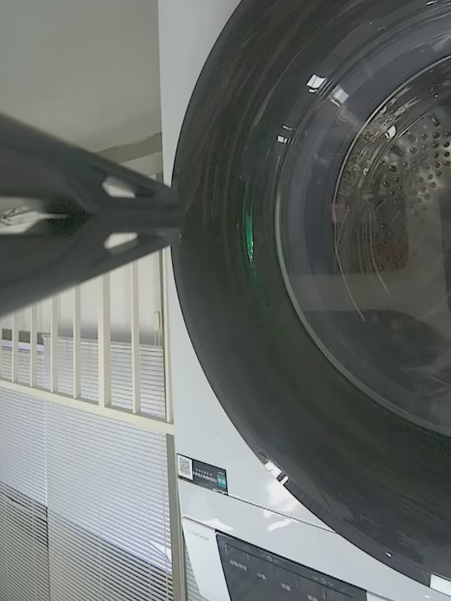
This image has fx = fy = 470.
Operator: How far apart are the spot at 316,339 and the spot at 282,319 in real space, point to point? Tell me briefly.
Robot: Estimated: 34 mm.
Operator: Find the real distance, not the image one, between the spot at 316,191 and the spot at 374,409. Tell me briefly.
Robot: Roughly 193 mm in a straight line.
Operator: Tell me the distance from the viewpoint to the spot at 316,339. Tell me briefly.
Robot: That's 424 mm.
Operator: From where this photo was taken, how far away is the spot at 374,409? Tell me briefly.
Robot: Close to 389 mm.
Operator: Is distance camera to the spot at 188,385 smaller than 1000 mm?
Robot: Yep.
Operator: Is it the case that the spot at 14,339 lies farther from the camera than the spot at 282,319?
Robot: Yep.
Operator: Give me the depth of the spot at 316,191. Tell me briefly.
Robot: The spot at 316,191 sits about 432 mm away.
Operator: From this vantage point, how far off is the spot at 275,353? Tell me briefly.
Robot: Approximately 424 mm.
